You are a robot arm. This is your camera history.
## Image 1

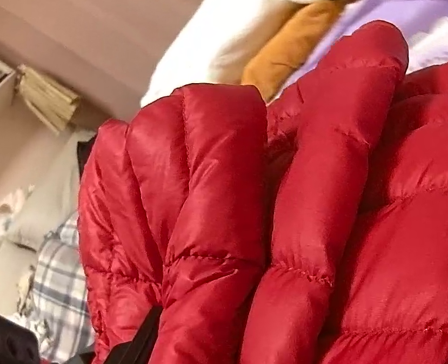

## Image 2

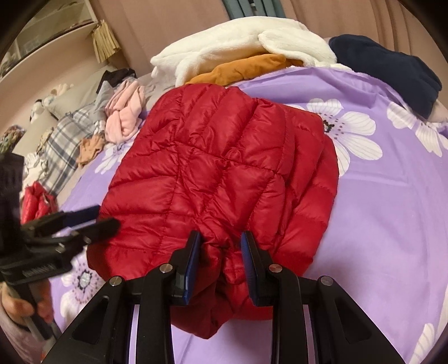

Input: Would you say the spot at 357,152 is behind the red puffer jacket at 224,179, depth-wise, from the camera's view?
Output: Yes.
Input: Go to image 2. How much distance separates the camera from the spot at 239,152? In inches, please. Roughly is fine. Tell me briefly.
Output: Looks like 5 inches.
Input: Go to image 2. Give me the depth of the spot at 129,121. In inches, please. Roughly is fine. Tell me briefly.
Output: Approximately 18 inches.
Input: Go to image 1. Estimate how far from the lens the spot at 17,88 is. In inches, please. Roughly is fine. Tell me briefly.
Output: Maybe 61 inches.
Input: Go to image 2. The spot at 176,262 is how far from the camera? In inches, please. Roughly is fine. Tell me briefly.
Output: 3 inches or so.
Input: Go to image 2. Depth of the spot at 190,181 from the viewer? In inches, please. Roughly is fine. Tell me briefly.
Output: Close to 5 inches.
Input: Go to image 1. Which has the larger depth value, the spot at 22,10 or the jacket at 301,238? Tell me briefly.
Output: Farther: the spot at 22,10
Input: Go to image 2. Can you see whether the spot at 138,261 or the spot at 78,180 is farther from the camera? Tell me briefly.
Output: The spot at 78,180 is the farther one.
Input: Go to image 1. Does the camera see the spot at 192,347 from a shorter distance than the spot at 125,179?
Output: Yes.
